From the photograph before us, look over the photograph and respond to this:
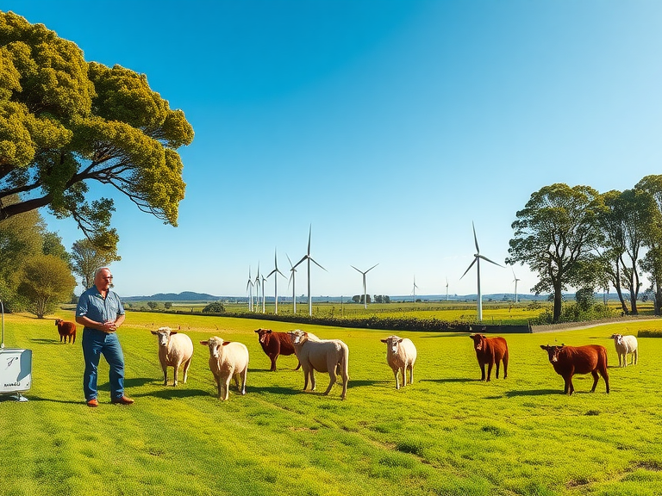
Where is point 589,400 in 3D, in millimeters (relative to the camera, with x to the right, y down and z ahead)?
(6453, 3822, 10958)

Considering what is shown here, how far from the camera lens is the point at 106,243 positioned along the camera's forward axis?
33961 mm

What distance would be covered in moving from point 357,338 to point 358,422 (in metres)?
22.9

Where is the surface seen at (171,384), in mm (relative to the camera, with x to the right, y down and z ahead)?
(-4388, 3788, 12553)

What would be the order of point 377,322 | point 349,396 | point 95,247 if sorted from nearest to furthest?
point 349,396
point 95,247
point 377,322

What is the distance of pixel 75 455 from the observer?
6202 millimetres

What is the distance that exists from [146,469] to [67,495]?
1.05 metres

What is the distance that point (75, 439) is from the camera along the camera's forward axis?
6880mm

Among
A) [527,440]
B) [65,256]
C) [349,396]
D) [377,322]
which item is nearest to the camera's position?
[527,440]

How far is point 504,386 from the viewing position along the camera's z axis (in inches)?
517

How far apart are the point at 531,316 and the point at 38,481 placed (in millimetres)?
68750

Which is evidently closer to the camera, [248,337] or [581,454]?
[581,454]

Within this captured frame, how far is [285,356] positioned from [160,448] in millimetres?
13847

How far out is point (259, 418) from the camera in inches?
355

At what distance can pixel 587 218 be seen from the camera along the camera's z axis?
4942 cm

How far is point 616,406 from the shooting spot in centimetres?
1027

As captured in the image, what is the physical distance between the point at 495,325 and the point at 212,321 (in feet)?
106

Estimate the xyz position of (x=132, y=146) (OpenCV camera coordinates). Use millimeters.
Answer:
(-12499, -6384, 28692)

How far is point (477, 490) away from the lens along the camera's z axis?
5.60 metres

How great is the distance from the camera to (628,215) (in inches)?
2408

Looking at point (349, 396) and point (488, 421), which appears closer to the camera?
point (488, 421)

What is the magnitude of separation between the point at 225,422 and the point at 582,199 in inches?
2070

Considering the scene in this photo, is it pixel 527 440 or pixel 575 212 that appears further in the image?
pixel 575 212
